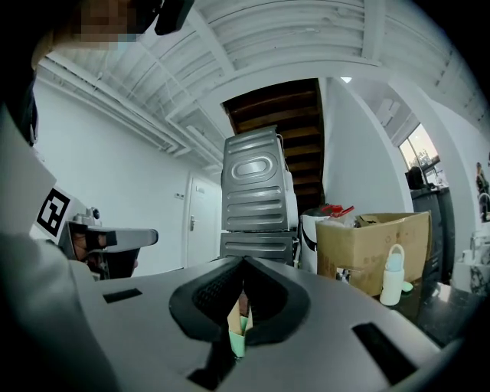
Prompt: Work out how far point (238, 234) is from the camera's viewpoint. Answer in meters. Answer in JSON.
Response: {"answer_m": 0.76}

Prompt: Identify whichever of point (191, 177) and point (219, 214) lies farther from the camera. Answer in JSON.
Response: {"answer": "point (219, 214)"}

Prompt: Tell me the distance between point (337, 149) and point (329, 168). Answer in meters. Answer in JSON.
Response: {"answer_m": 0.47}

Prompt: Can you tell how far point (233, 175) is from the camera? Answer in meters. Answer in JSON.
Response: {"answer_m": 0.87}

Prompt: What's the depth of point (329, 168) in this frame? Answer in meters. Answer in JSON.
Response: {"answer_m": 1.63}

Prompt: Which lies at the greater depth: point (337, 149) or point (204, 212)? Answer in JSON.
Response: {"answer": "point (204, 212)"}

